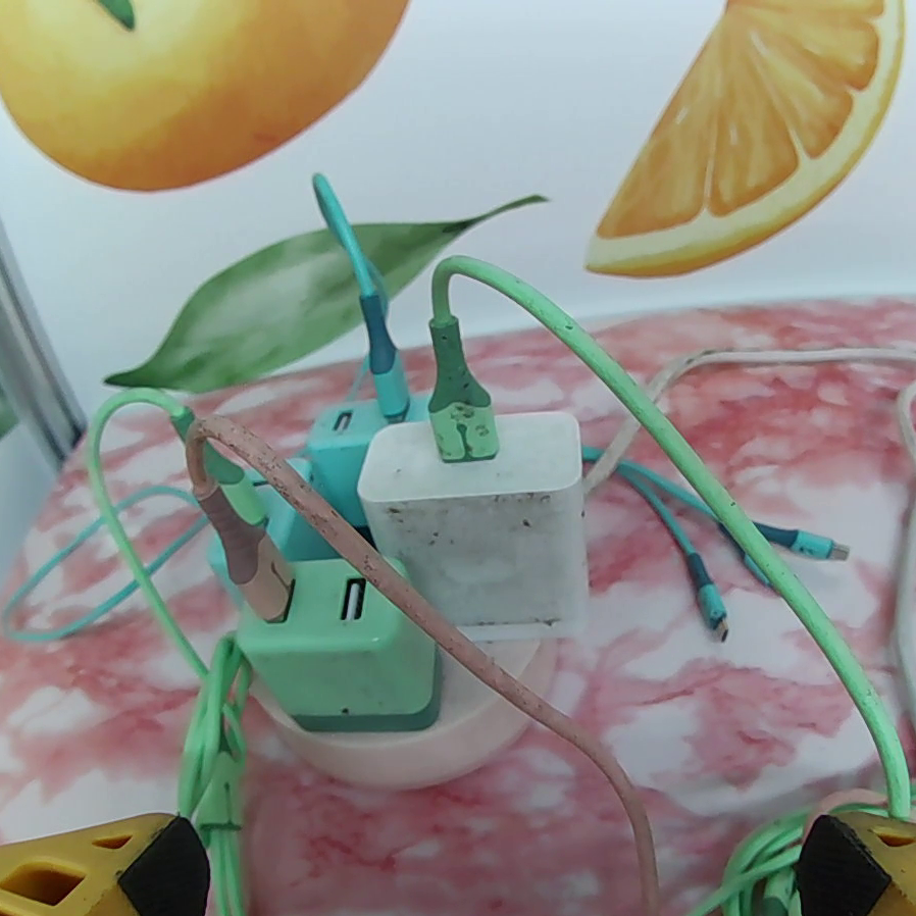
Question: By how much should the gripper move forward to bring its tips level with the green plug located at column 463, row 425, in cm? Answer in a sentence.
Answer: The fingertips would draw even with the green plug located at column 463, row 425 after a forward move of 9 centimetres.

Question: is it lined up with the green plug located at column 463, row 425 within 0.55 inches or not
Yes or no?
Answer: No.

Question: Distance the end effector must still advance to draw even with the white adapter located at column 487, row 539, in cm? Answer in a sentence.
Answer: The approach-axis offset between the TCP and the white adapter located at column 487, row 539 is 9 centimetres.

